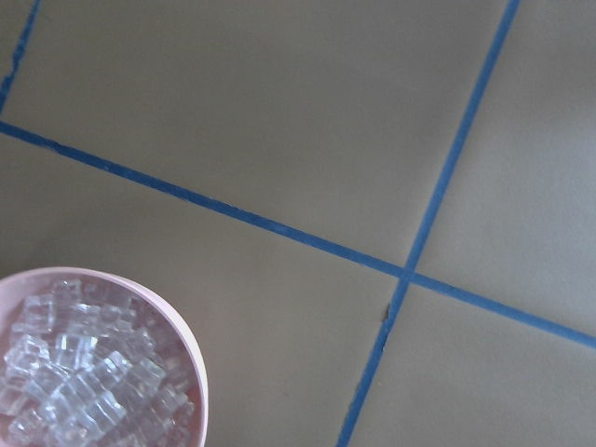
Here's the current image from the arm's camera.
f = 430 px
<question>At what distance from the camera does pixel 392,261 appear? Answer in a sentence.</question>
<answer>As far as I can tell, pixel 392,261 is 39cm from the camera.</answer>
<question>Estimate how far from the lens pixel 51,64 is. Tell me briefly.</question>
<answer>In this image, the depth of pixel 51,64 is roughly 39cm.</answer>
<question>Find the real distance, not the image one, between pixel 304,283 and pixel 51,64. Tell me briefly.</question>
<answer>Straight-line distance, pixel 304,283 to pixel 51,64: 30cm.</answer>
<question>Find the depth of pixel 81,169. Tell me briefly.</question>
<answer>Along the camera's viewing axis, pixel 81,169 is 39cm out.</answer>
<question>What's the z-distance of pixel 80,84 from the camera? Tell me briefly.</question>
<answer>The range from the camera to pixel 80,84 is 39cm.</answer>
